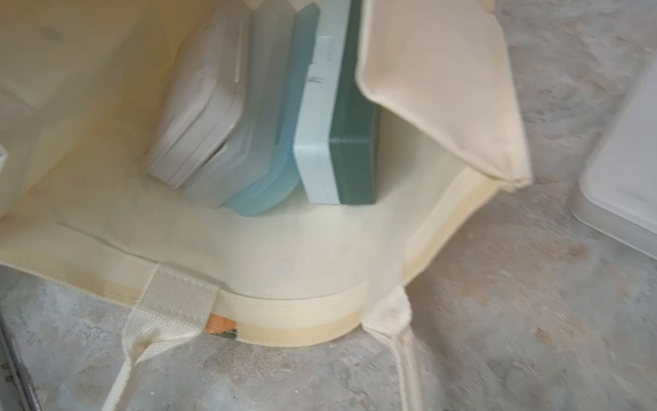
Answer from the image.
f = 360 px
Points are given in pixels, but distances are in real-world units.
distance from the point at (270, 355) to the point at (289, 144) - 13.1 cm.
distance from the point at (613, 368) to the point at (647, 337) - 2.8 cm.
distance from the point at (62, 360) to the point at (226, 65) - 23.2 cm.
